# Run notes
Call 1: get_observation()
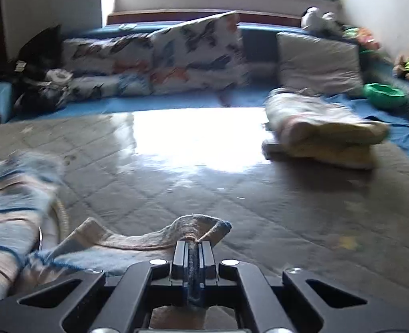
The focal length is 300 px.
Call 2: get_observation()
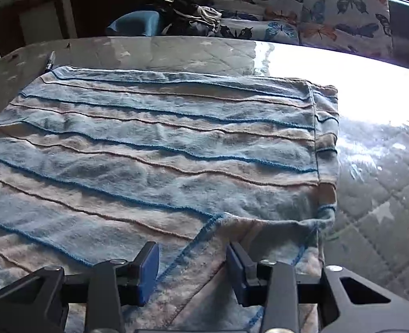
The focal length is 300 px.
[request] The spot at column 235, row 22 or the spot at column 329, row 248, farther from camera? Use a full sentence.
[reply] Given the spot at column 235, row 22 and the spot at column 329, row 248, the farther one from the lens is the spot at column 235, row 22.
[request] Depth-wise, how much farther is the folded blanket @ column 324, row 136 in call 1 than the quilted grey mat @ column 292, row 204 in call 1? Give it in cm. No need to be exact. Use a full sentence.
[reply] The difference in camera distance, the folded blanket @ column 324, row 136 in call 1 minus the quilted grey mat @ column 292, row 204 in call 1, is 6 centimetres.
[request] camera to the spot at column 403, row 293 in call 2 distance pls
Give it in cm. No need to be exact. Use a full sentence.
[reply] The distance from the camera to the spot at column 403, row 293 in call 2 is 15 centimetres.
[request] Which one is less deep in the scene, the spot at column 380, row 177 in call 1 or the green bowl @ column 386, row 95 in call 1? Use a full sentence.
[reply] Weighing the spot at column 380, row 177 in call 1 against the green bowl @ column 386, row 95 in call 1 for camera distance, the nearer is the spot at column 380, row 177 in call 1.
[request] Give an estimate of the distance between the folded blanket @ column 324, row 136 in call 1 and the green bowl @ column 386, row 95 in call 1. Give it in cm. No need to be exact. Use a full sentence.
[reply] The 3D distance between the folded blanket @ column 324, row 136 in call 1 and the green bowl @ column 386, row 95 in call 1 comes to 147 centimetres.
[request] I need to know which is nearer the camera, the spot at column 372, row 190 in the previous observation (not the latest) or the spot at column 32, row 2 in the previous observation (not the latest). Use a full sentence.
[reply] Between the spot at column 372, row 190 in the previous observation (not the latest) and the spot at column 32, row 2 in the previous observation (not the latest), the one more in the foreground is the spot at column 372, row 190 in the previous observation (not the latest).
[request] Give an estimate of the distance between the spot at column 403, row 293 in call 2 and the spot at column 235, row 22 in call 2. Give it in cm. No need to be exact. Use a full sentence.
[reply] The Euclidean distance from the spot at column 403, row 293 in call 2 to the spot at column 235, row 22 in call 2 measures 172 centimetres.
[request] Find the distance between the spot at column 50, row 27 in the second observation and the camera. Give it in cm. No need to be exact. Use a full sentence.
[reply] The distance between the lens and the spot at column 50, row 27 in the second observation is 245 centimetres.
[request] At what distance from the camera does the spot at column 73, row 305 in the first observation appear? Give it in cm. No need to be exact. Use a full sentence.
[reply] The photo places the spot at column 73, row 305 in the first observation at a depth of 6 centimetres.
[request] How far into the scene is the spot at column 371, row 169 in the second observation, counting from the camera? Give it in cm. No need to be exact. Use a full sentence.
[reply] The estimated depth of the spot at column 371, row 169 in the second observation from the camera is 24 centimetres.
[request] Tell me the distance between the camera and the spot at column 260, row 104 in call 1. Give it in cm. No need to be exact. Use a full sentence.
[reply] The distance from the camera to the spot at column 260, row 104 in call 1 is 149 centimetres.
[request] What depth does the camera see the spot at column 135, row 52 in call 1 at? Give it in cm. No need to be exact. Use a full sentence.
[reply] The camera is separated from the spot at column 135, row 52 in call 1 by 167 centimetres.
